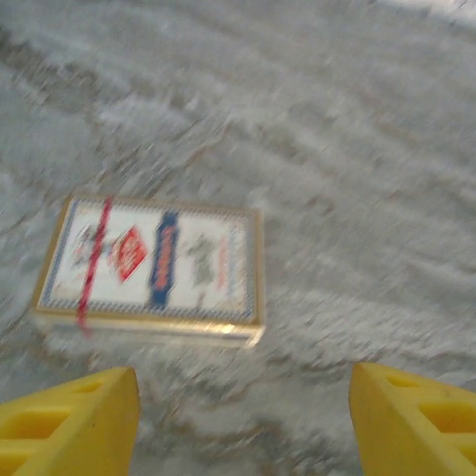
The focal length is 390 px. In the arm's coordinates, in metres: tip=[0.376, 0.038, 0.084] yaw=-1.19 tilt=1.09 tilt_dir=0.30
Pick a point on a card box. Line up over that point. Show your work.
Card box: pixel (155, 266)
Spot straight below the gripper: (218, 434)
Error right in the picture: about -0.030 m
Error up in the picture: about 0.058 m
Picture right, in the arm's axes = (cos(yaw), sin(yaw)) = (cos(-1.19), sin(-1.19)) = (0.372, -0.928)
Picture up, in the arm's axes = (-sin(yaw), cos(yaw)) = (0.928, 0.372)
Move = error right * picture right + error up * picture up = -0.030 * (0.372, -0.928) + 0.058 * (0.928, 0.372) = (0.043, 0.049) m
Target = tip + move = (0.376, 0.038) + (0.043, 0.049) = (0.419, 0.087) m
Distance to move = sqrt(0.043^2 + 0.049^2) = 0.065 m
Lined up to begin with (within 0.02 m)? 0.065 >= 0.02, so no
